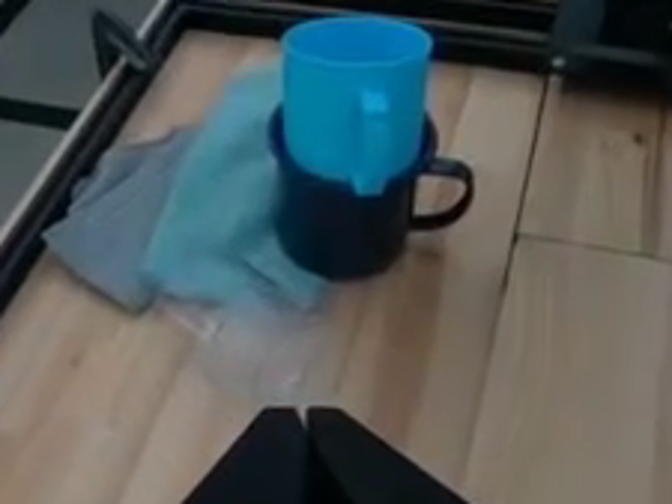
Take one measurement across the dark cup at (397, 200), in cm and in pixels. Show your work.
True size ~ 12.7 cm
Edges: (280, 193), (471, 205)
Apparent size = sqrt((471 - 280)**2 + (205 - 193)**2) = 191 px
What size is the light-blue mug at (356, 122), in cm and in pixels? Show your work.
True size ~ 10.7 cm
Edges: (356, 16), (356, 192)
Apparent size = 192 - 16 = 176 px
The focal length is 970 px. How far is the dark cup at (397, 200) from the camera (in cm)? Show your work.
Distance = focal length * true size / apparent size = 970 * 12.7 / 191 = 64.5 cm
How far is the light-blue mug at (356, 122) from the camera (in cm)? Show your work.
Distance = focal length * true size / apparent size = 970 * 10.7 / 176 = 59.0 cm
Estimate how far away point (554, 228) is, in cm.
64.6
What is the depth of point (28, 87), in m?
2.28
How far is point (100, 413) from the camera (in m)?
0.58
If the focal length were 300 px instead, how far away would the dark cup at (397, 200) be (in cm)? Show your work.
Distance = focal length * true size / apparent size = 300 * 12.7 / 191 = 19.9 cm
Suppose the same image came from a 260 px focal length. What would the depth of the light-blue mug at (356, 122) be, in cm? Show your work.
Distance = focal length * true size / apparent size = 260 * 10.7 / 176 = 15.8 cm
